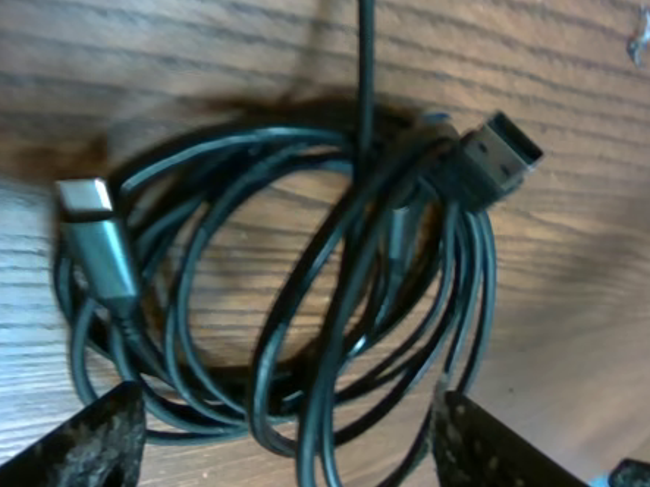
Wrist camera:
Prompt: At what distance from the camera does the spot at [609, 90] appear? Report lengths in cm. A rough figure will do.
Response: 18cm from the camera.

Prompt: Checking: how far is the spot at [589, 153] from my camera right now? Report lengths in cm. A rough figure will do.
Response: Roughly 20cm.

Prompt: Compare the depth of the spot at [504, 465] and the spot at [480, 77]; which is closer to the camera?
Response: Pretty sure it's the spot at [504, 465].

